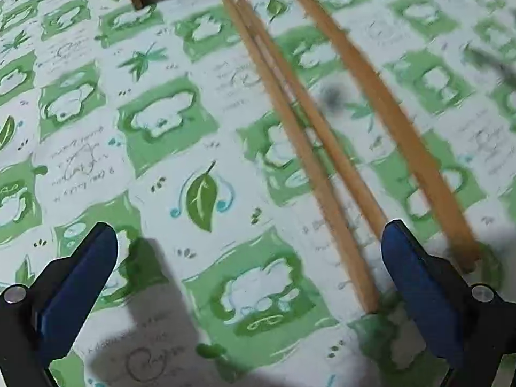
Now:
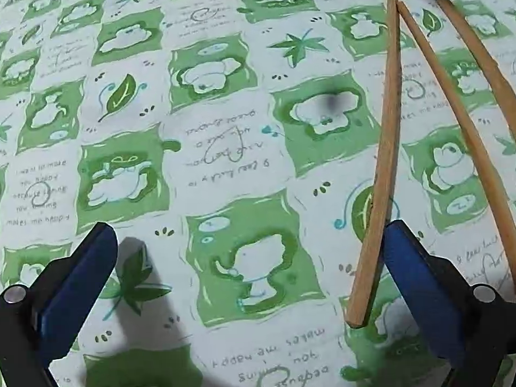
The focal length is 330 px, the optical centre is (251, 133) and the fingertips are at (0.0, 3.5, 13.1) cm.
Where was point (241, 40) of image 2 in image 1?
[95, 66]
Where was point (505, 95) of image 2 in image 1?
[353, 61]
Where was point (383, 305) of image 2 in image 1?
[226, 283]
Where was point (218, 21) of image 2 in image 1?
[78, 53]
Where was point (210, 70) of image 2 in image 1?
[69, 99]
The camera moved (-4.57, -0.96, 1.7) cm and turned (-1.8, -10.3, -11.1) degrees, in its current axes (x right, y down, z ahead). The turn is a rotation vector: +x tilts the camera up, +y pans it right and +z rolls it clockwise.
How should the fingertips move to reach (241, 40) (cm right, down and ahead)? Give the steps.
In image 1: (95, 66)
Lens distortion: too large to triangulate
Depth: about 17.6 cm
Right of the camera = (x - centre x) * depth / focal length = (241 - 251) * 17.6 / 330 = -0.5 cm
Down from the camera = (y - centre y) * depth / focal length = (40 - 133) * 17.6 / 330 = -5.0 cm
Offset = (right, down, depth) - fingertips = (-0.5, -5.0, 17.6) - (0.0, 3.5, 13.1) = (-0.5, -8.5, 4.5) cm
Between the fingers? no
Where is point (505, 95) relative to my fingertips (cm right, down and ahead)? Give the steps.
In image 1: (353, 61)
Lens distortion: too large to triangulate
Depth: about 14.1 cm
Right of the camera: about 14.0 cm
Down from the camera: about -2.1 cm
Offset = (right, down, depth) - fingertips = (14.0, -2.1, 14.1) - (0.0, 3.5, 13.1) = (14.0, -5.6, 1.0) cm
Between the fingers? no
